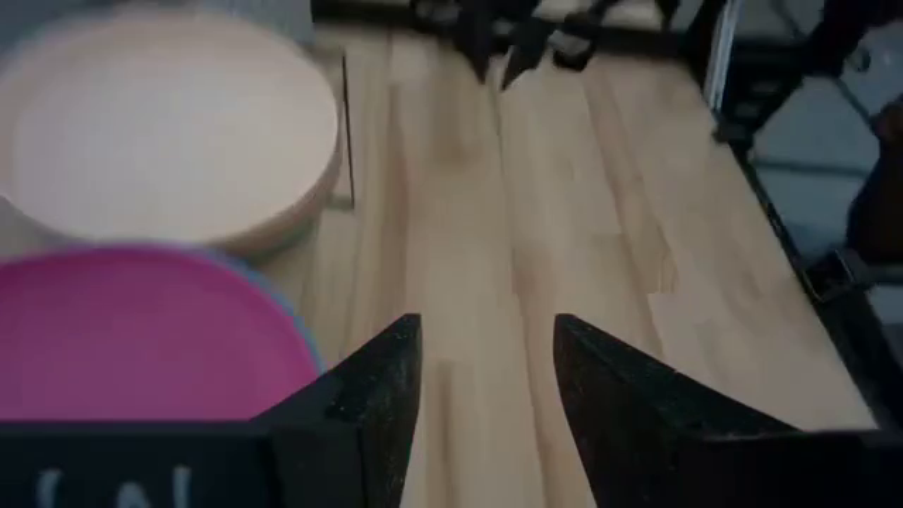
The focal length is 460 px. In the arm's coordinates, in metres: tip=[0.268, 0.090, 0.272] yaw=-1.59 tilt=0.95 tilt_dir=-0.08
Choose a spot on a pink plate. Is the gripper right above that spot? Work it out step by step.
Pink plate: at (146, 337)
Where the gripper would land: (436, 495)
Offset right in the picture ≈ -0.141 m
Offset up in the picture ≈ 0.038 m
Picture right, in the arm's axes = (cos(yaw), sin(yaw)) = (cos(-1.59), sin(-1.59)) = (-0.019, -1.000)
Picture up, in the arm's axes = (-sin(yaw), cos(yaw)) = (1.000, -0.019)
Move = offset right × picture right + offset up × picture up = -0.141 × (-0.019, -1.000) + 0.038 × (1.000, -0.019) = (0.041, 0.140) m
Goal = tip + move = (0.268, 0.090) + (0.041, 0.140) = (0.309, 0.230) m
Length of the move = √(0.041² + 0.140²) = 0.146 m
Lined up (within 0.02 m)? 0.146 ≥ 0.02, so no
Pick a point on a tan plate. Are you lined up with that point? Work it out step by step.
Tan plate: at (171, 112)
Where the gripper would land: (436, 495)
Offset right in the picture ≈ -0.173 m
Offset up in the picture ≈ 0.178 m
Picture right, in the arm's axes = (cos(yaw), sin(yaw)) = (cos(-1.59), sin(-1.59)) = (-0.019, -1.000)
Picture up, in the arm's axes = (-sin(yaw), cos(yaw)) = (1.000, -0.019)
Move = offset right × picture right + offset up × picture up = -0.173 × (-0.019, -1.000) + 0.178 × (1.000, -0.019) = (0.181, 0.170) m
Goal = tip + move = (0.268, 0.090) + (0.181, 0.170) = (0.449, 0.260) m
Length of the move = √(0.181² + 0.170²) = 0.248 m
Lined up (within 0.02 m)? 0.248 ≥ 0.02, so no
